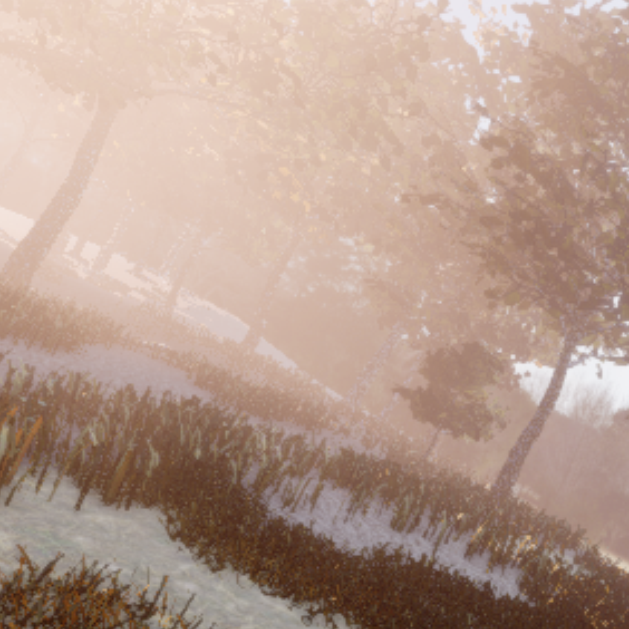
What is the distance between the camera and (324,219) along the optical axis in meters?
56.0

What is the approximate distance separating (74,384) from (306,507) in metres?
6.33

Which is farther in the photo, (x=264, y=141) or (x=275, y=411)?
(x=264, y=141)

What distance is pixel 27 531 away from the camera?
9250mm

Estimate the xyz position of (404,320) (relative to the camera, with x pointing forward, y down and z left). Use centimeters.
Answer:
(5587, 60, -742)

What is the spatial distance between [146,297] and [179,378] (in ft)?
129

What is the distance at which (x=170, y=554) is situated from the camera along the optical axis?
10.4 metres

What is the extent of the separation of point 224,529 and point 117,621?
16.8 feet

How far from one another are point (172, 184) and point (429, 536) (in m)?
47.8

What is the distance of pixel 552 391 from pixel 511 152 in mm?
12055

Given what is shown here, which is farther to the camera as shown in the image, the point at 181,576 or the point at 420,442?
the point at 420,442

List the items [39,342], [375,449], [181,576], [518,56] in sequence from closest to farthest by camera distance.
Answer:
[181,576] → [39,342] → [375,449] → [518,56]

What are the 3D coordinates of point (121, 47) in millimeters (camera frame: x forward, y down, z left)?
(38531, -12699, 8829)

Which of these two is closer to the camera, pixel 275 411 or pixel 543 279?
pixel 543 279

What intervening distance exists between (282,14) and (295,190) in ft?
48.9

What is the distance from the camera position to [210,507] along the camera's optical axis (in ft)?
44.5

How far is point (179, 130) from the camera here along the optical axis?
5958cm

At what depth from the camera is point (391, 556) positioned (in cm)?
1436

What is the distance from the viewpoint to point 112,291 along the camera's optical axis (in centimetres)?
6304

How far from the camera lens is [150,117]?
60.2 m

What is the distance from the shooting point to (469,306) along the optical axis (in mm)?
54582

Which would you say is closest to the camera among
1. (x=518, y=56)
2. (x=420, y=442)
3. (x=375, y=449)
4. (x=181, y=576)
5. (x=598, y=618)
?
(x=181, y=576)

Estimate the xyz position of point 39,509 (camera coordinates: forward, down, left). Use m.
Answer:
(10.42, 2.73, 3.64)
